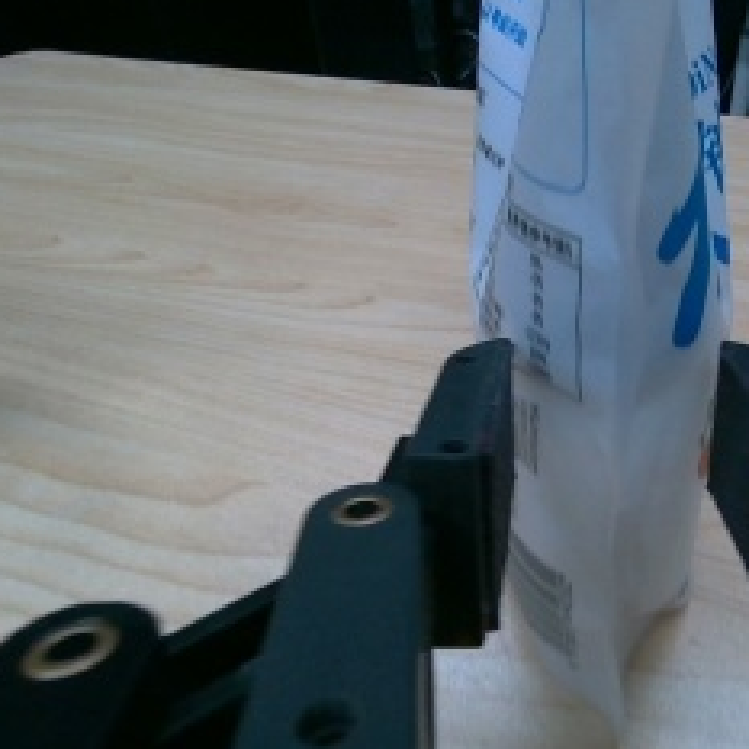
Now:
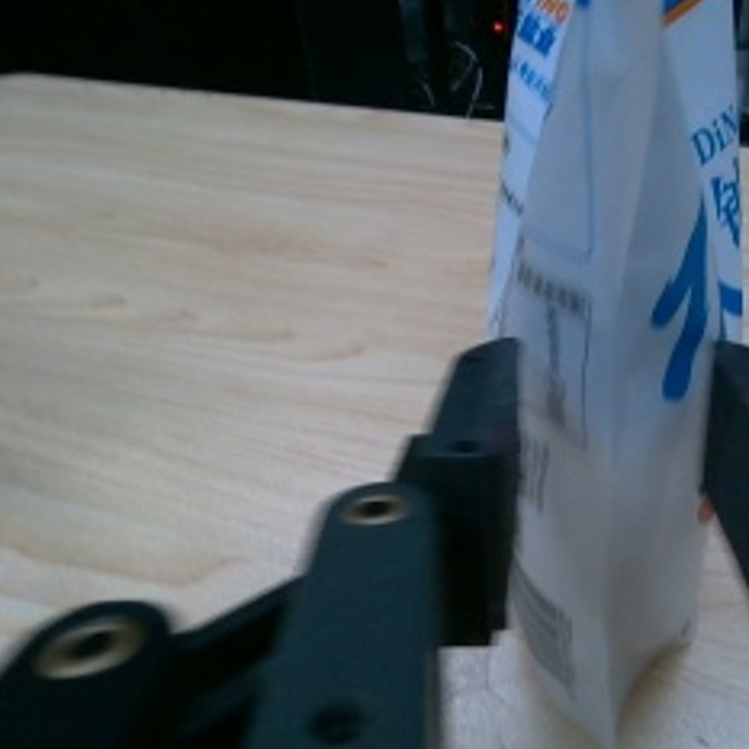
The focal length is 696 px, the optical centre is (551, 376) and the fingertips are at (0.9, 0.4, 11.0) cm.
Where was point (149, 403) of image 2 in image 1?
[170, 346]
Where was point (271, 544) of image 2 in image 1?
[287, 471]
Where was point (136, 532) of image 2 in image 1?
[158, 459]
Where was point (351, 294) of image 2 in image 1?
[363, 249]
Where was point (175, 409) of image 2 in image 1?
[194, 352]
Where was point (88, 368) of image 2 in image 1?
[110, 315]
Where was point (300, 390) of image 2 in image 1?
[314, 335]
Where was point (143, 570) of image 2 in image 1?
[165, 492]
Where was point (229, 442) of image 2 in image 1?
[246, 381]
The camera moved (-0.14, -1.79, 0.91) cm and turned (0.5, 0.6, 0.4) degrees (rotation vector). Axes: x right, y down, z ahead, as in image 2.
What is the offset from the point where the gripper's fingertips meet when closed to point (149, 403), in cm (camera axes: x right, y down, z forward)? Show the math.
In image 1: (170, 346)
Lens distortion: small
Corrected for the turn = (170, 346) rotated by (-0.5, -0.6, -0.4) degrees = (160, 355)
Parallax in y = 355 - 403 = -48 px
Pixels from centre = 355 - 376 = -21 px
Depth = (focal length * move down - pixels from centre * move ahead) / parallax = (696 * (-1.79) - (-21) * 0.91) / (-48) = (-1245.84 - (-19.11)) / (-48) = -1226.73 / (-48) = 25.6 cm
Right of the camera = (x - centre x) * depth / focal length = (149 - 551) * 25.6 / 696 = -14.8 cm
Down from the camera = (y - centre y) * depth / focal length = (403 - 376) * 25.6 / 696 = 1.0 cm
From the fingertips = (right, down, depth) - fingertips = (-14.8, 1.0, 25.6) - (0.9, 0.4, 11.0) = (-15.7, 0.6, 14.6) cm
Would the fingertips close on that exact spot? no
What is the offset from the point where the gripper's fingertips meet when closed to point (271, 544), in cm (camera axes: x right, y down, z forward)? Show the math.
In image 1: (287, 471)
Lens distortion: small
Corrected for the turn = (287, 471) rotated by (-0.5, -0.6, -0.4) degrees = (279, 479)
Parallax in y = 479 - 544 = -65 px
Pixels from centre = 479 - 376 = 103 px
Depth = (focal length * move down - pixels from centre * move ahead) / parallax = (696 * (-1.79) - 103 * 0.91) / (-65) = (-1245.84 - 93.73) / (-65) = -1339.57 / (-65) = 20.6 cm
Right of the camera = (x - centre x) * depth / focal length = (271 - 551) * 20.6 / 696 = -8.3 cm
Down from the camera = (y - centre y) * depth / focal length = (544 - 376) * 20.6 / 696 = 5.0 cm
From the fingertips = (right, down, depth) - fingertips = (-8.3, 5.0, 20.6) - (0.9, 0.4, 11.0) = (-9.2, 4.6, 9.6) cm
Would the fingertips close on that exact spot? no
